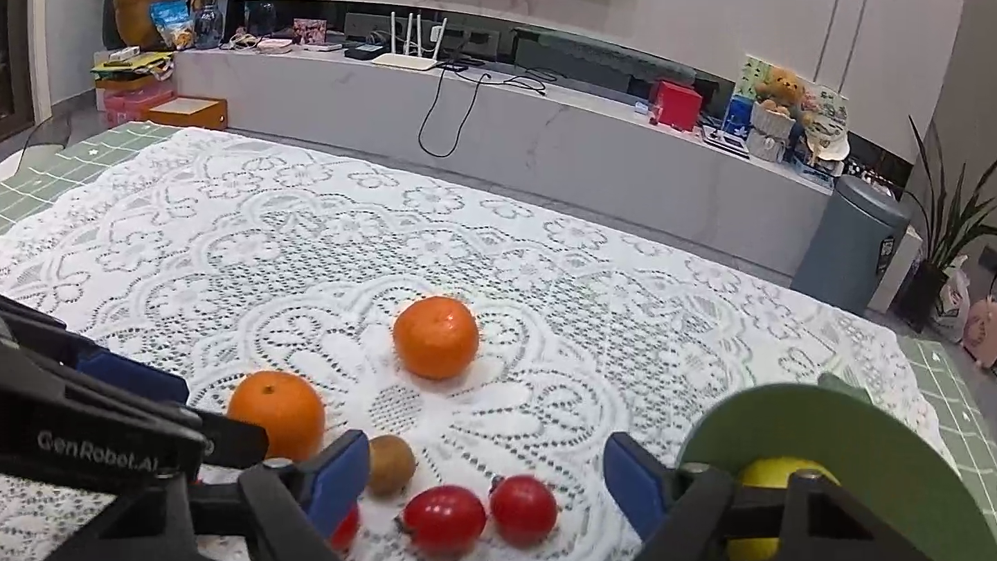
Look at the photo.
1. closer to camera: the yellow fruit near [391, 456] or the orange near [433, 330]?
the yellow fruit
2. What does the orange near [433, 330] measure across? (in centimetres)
4.6 cm
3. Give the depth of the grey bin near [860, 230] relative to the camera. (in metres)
1.103 m
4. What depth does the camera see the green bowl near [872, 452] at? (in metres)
0.206 m
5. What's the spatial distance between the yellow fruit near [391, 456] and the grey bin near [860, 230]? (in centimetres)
138.3 cm
